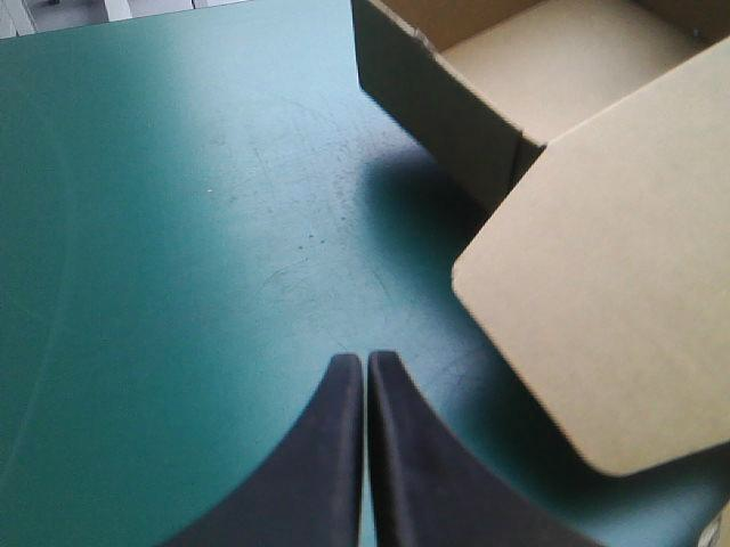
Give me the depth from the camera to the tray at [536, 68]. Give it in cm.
46.2 cm
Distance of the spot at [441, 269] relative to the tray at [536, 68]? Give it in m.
0.193 m
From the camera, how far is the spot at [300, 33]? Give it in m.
0.649 m
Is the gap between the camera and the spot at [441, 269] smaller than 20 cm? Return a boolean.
false
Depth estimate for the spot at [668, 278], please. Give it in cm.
24.5 cm
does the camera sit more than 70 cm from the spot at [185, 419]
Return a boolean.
false
